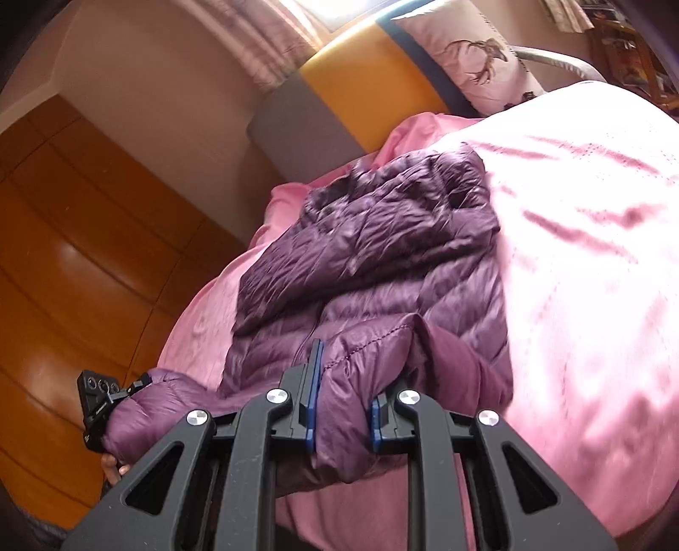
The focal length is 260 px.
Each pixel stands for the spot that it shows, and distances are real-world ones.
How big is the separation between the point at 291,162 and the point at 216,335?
2.591 feet

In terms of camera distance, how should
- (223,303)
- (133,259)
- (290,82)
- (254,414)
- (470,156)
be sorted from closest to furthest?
(254,414), (470,156), (223,303), (290,82), (133,259)

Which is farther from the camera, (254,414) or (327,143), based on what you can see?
(327,143)

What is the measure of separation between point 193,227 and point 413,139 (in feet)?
4.609

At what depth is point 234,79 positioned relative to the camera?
93.1cm

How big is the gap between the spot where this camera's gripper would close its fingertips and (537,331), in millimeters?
150

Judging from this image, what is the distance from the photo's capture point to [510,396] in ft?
0.443

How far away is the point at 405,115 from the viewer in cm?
80.3

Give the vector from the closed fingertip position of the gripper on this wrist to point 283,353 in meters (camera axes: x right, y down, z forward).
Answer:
(-0.069, 0.053, 0.179)

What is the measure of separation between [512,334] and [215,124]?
154.1 centimetres

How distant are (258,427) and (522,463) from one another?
0.251ft

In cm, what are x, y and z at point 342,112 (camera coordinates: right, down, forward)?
(1.8, -64.7, 84.7)

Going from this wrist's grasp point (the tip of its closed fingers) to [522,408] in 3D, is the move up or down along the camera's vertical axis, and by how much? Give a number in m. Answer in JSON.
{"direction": "down", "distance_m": 0.051}

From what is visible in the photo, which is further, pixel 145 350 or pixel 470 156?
pixel 145 350

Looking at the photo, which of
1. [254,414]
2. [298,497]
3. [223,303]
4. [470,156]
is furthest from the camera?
[223,303]

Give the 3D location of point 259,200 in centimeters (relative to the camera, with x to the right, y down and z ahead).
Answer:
(-47.6, -49.1, 148.3)

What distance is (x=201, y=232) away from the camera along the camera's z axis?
1524mm

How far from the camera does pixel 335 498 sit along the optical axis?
0.165m

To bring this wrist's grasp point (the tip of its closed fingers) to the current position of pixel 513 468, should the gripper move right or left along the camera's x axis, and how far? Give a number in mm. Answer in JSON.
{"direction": "right", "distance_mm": 49}

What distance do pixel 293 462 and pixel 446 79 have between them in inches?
41.84

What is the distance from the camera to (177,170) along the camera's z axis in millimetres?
1304

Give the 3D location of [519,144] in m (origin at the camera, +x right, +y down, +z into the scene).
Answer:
(0.245, -0.185, 0.250)

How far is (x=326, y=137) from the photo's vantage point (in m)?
0.922

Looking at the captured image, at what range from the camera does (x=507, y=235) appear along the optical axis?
8.42 inches

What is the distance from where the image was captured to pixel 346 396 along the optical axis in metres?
0.082

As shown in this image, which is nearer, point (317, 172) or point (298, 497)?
point (298, 497)

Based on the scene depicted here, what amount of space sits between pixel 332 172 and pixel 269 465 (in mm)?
1074
